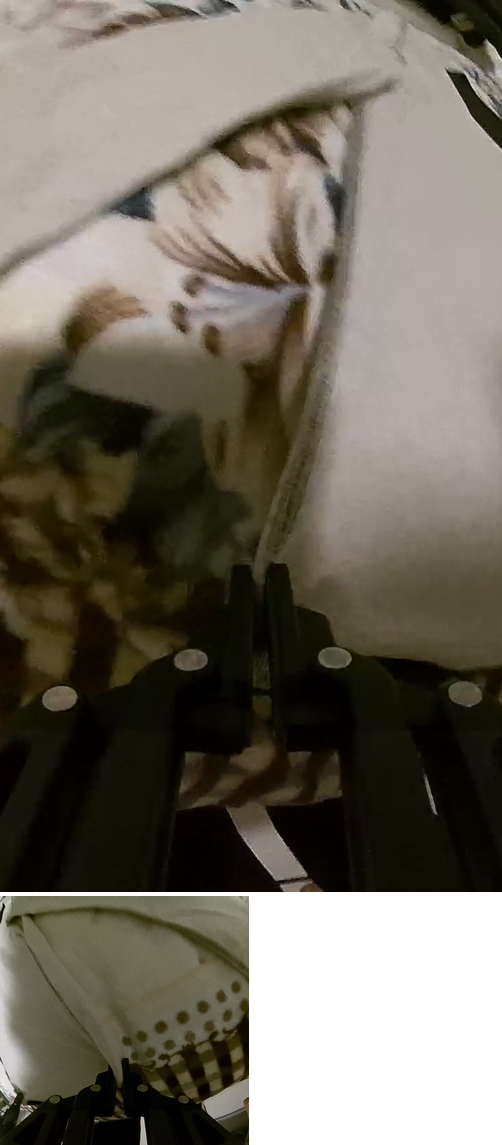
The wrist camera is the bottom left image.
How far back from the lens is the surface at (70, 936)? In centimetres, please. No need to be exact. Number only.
8
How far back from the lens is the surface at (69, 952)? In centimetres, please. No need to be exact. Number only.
9
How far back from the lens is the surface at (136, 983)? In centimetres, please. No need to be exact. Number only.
8
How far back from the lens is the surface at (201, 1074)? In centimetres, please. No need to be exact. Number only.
9
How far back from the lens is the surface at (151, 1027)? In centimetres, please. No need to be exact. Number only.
9
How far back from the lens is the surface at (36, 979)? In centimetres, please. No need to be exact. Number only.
10
